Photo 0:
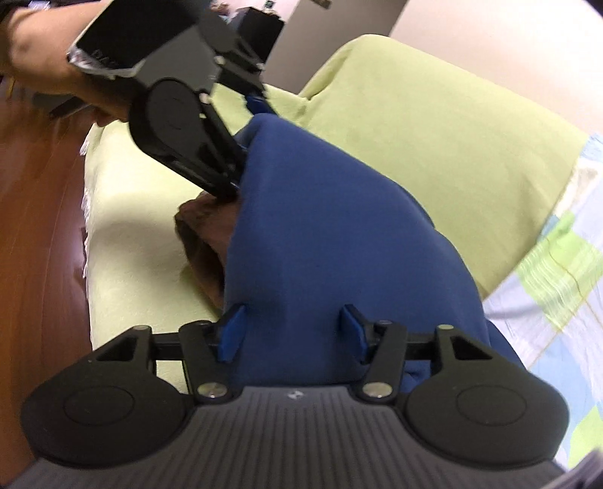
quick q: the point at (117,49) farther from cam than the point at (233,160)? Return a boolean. false
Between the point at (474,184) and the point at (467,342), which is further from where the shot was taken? point at (474,184)
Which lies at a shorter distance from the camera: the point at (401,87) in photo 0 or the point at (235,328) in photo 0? point at (235,328) in photo 0
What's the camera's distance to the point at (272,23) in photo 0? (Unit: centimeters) 155.6
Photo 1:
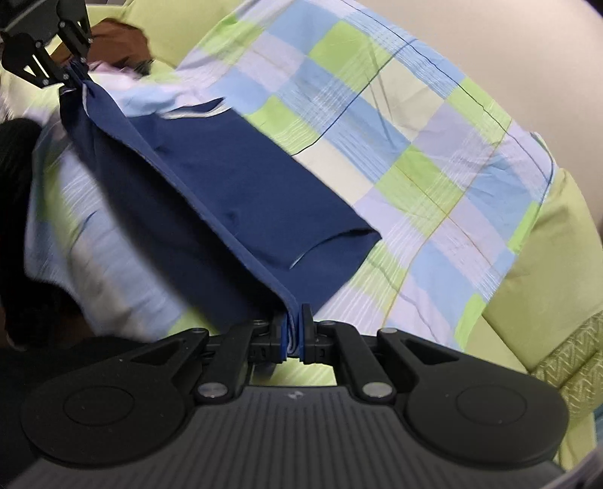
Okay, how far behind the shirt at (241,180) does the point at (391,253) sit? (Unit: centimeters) 9.5
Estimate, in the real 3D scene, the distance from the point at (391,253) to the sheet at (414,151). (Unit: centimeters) 26.4
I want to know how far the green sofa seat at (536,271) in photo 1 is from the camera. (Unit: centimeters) 52.0
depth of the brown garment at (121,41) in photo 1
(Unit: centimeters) 48.3
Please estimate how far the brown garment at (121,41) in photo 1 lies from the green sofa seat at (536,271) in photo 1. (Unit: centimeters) 122.0
